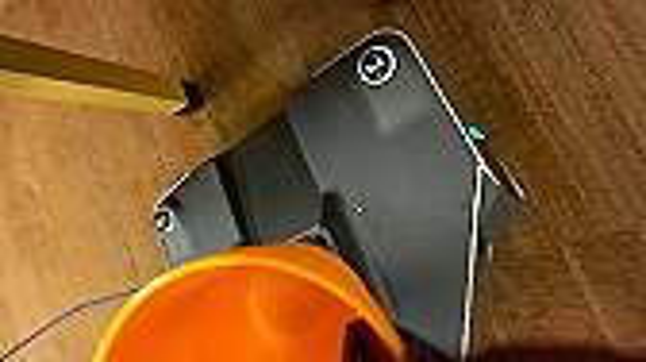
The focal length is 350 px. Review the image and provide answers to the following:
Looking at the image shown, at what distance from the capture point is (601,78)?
0.610 m

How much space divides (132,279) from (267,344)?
1320 mm

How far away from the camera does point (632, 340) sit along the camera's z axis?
2.040ft

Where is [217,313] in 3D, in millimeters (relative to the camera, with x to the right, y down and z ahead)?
(-46, 59, 153)

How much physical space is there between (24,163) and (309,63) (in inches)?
59.27

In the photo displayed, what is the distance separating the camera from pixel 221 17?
0.972 metres

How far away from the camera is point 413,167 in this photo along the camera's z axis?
0.471 meters

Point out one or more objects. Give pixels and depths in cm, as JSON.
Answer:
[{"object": "yellowish table leg", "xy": [90, 86], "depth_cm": 72.6}]

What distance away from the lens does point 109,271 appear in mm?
1328

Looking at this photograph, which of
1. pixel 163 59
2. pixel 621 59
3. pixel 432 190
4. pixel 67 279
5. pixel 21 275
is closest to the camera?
pixel 432 190

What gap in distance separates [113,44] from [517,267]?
1.385 m

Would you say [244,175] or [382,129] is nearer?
[382,129]

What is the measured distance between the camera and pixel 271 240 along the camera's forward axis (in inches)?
25.23

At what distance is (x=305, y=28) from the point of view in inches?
33.71

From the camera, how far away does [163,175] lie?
3.742 feet

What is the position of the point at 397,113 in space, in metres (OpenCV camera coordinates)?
(0.105, -0.093, 0.481)

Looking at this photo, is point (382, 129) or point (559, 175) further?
point (559, 175)

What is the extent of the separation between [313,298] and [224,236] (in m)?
0.527
